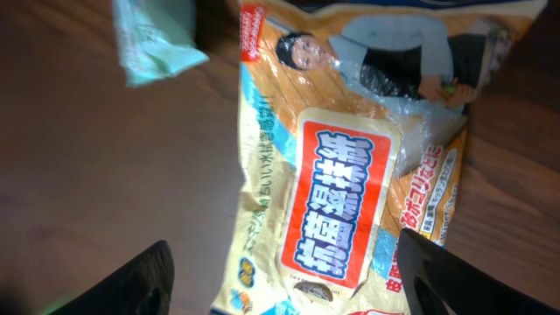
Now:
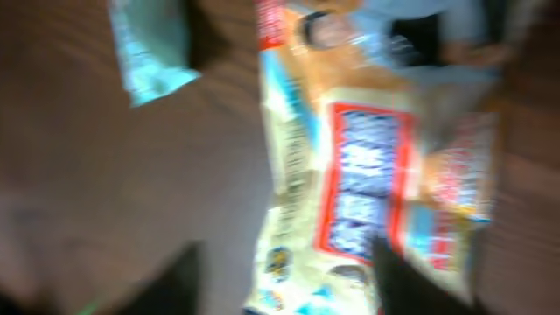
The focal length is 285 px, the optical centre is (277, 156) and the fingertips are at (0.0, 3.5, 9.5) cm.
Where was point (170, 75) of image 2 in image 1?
[173, 54]
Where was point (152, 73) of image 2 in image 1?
[153, 50]
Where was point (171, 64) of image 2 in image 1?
[176, 41]
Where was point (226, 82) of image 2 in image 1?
[235, 68]
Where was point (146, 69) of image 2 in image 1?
[148, 45]
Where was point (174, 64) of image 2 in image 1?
[179, 42]
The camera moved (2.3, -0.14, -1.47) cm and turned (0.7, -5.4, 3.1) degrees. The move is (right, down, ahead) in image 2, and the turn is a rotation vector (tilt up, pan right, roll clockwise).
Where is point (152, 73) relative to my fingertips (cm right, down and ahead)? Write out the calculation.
Same point in image 1: (153, 50)
Lens distortion: small
With the camera's turn undone = (153, 50) rotated by (-0.7, 5.4, -3.1) degrees = (179, 64)
Shift in x = 179 - 152 = 27 px
Pixels from centre = 179 - 277 = -98 px
Depth = (focal length * move right - pixels from centre * move ahead) / shift = (285 * 2.3 - (-98) * (-1.47)) / 27 = (655.5 - 144.06) / 27 = 511.44 / 27 = 18.9 cm
Right of the camera = (x - centre x) * depth / focal length = (152 - 277) * 18.9 / 285 = -8.3 cm
Down from the camera = (y - centre y) * depth / focal length = (73 - 156) * 18.9 / 285 = -5.5 cm
Offset = (right, down, depth) - fingertips = (-8.3, -5.5, 18.9) - (0.0, 3.5, 9.5) = (-8.3, -9.0, 9.4) cm
Would closing now pinch that exact spot? no
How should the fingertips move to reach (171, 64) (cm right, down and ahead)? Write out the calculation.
Same point in image 1: (176, 41)
Lens distortion: small
With the camera's turn undone = (176, 41) rotated by (-0.7, 5.4, -3.1) degrees = (200, 53)
Shift in x = 200 - 171 = 29 px
Pixels from centre = 200 - 277 = -77 px
Depth = (focal length * move right - pixels from centre * move ahead) / shift = (285 * 2.3 - (-77) * (-1.47)) / 29 = (655.5 - 113.19) / 29 = 542.31 / 29 = 18.7 cm
Right of the camera = (x - centre x) * depth / focal length = (171 - 277) * 18.7 / 285 = -7.0 cm
Down from the camera = (y - centre y) * depth / focal length = (64 - 156) * 18.7 / 285 = -6.0 cm
Offset = (right, down, depth) - fingertips = (-7.0, -6.0, 18.7) - (0.0, 3.5, 9.5) = (-7.0, -9.5, 9.2) cm
Would closing now pinch that exact spot? no
